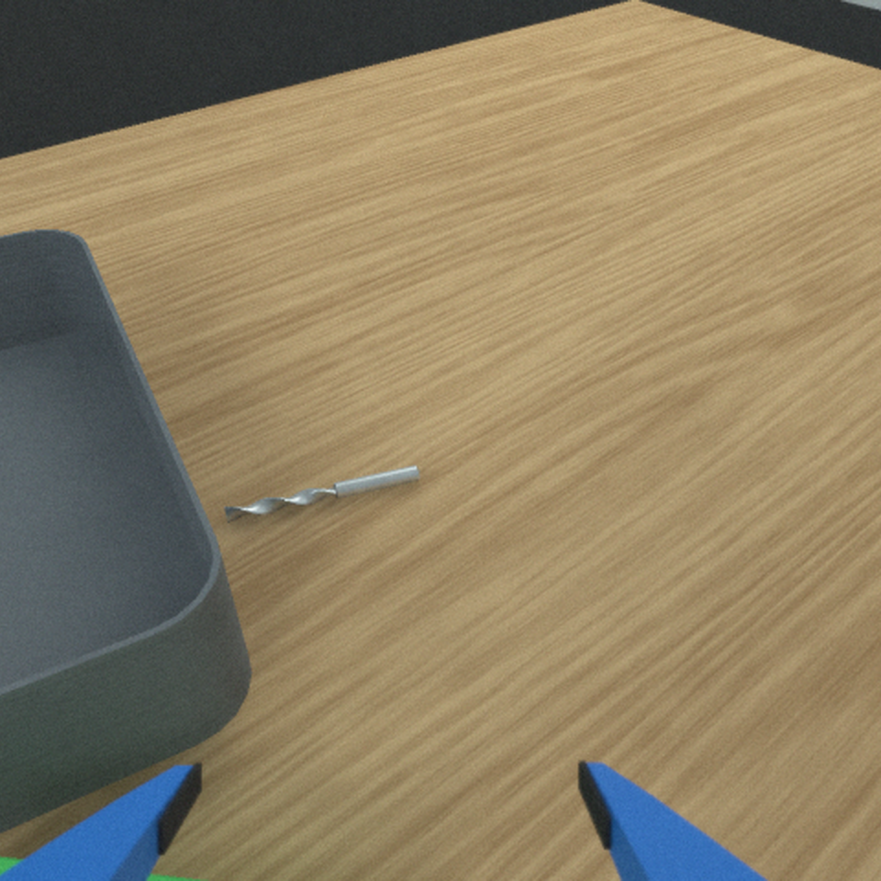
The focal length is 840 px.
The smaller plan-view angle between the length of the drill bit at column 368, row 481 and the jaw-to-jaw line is 17 deg.
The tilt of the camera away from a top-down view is 48 deg.
